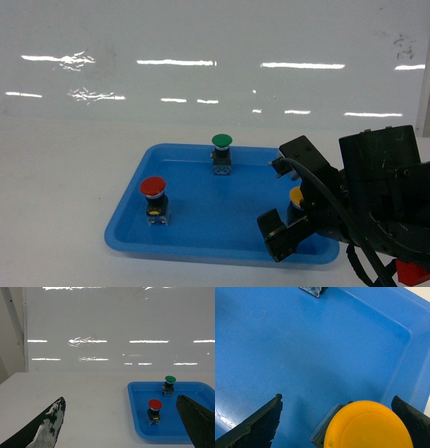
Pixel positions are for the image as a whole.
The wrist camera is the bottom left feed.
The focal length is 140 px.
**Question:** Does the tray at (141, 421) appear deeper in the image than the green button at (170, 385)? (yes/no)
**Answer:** No.

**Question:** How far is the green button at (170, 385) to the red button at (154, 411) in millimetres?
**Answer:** 163 millimeters.

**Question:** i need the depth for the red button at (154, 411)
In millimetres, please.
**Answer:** 371 millimeters.

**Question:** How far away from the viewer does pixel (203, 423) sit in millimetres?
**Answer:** 77 millimeters.

